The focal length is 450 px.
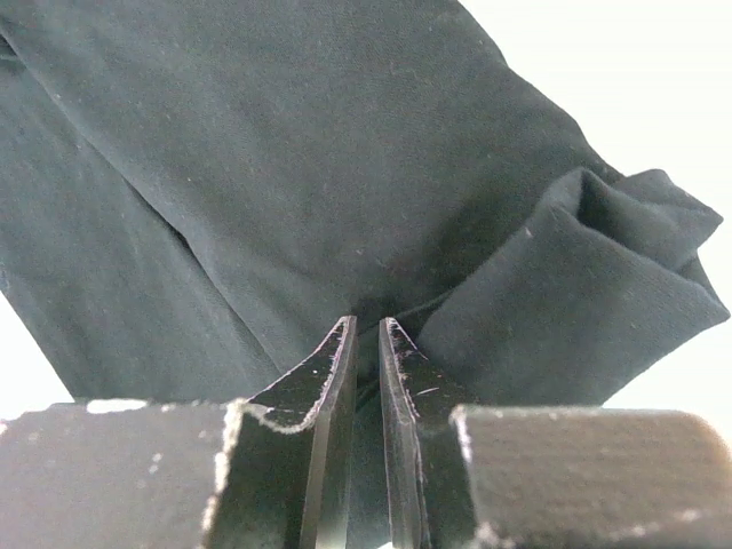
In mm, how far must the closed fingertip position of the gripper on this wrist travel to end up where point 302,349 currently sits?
27

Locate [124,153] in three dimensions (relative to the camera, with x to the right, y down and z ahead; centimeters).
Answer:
(-9.8, -4.9, 17.6)

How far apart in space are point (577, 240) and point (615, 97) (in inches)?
1.73

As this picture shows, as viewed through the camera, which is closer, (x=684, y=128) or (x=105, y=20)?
(x=684, y=128)

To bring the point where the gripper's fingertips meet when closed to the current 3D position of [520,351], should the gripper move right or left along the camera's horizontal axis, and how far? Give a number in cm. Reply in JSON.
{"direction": "right", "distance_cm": 3.9}

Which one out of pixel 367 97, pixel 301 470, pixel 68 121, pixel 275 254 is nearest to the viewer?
pixel 301 470

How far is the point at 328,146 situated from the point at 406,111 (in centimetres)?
2.7

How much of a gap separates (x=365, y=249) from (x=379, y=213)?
1.2 centimetres

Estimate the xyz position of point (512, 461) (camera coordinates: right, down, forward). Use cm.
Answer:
(1.0, 1.3, 3.2)

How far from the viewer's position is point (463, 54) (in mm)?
123

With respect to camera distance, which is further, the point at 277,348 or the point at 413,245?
the point at 277,348

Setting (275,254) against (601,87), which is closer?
(601,87)

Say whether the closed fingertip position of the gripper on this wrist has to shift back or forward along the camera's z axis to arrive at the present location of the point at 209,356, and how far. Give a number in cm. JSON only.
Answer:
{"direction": "forward", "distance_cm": 3.9}

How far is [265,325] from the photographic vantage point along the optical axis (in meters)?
0.165

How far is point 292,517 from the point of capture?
2.38 inches

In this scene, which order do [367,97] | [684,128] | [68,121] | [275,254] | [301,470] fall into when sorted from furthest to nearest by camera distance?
[68,121], [275,254], [367,97], [684,128], [301,470]

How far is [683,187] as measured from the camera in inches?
4.47

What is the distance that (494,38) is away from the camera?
0.126 m

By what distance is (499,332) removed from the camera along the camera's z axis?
0.115m

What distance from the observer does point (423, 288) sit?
0.137 meters

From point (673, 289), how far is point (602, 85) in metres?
0.057

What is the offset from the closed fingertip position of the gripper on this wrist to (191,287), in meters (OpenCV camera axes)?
(-0.073, -0.013, 0.036)

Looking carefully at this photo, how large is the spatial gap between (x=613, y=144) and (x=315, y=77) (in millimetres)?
89

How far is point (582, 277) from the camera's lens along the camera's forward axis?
0.104 m

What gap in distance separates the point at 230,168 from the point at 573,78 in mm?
113

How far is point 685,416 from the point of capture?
0.034 m

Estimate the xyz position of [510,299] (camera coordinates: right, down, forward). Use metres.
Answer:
(0.035, 0.005, 0.113)
